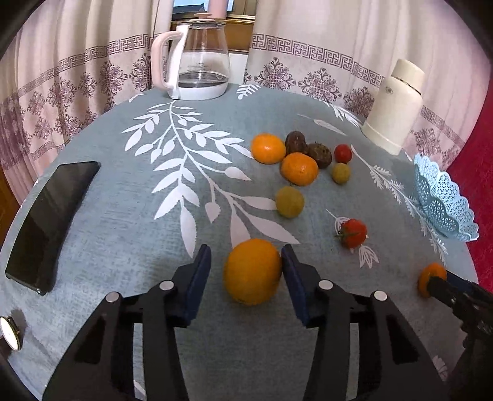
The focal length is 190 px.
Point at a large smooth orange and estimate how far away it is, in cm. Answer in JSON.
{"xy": [267, 149], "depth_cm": 20.7}
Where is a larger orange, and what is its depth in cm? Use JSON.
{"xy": [252, 267], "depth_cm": 10.1}
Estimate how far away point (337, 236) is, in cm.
15.6
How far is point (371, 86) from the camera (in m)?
0.456
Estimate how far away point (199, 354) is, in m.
0.085
